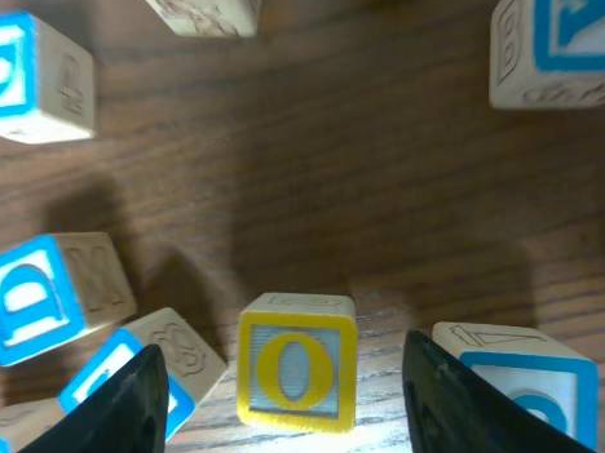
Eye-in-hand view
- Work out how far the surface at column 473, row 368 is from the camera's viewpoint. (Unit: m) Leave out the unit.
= 0.100
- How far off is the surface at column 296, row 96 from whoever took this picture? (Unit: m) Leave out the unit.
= 0.137
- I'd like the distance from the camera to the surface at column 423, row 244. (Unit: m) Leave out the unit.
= 0.132
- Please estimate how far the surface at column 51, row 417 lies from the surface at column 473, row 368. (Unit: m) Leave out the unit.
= 0.131
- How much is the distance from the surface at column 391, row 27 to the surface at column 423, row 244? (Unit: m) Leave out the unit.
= 0.069
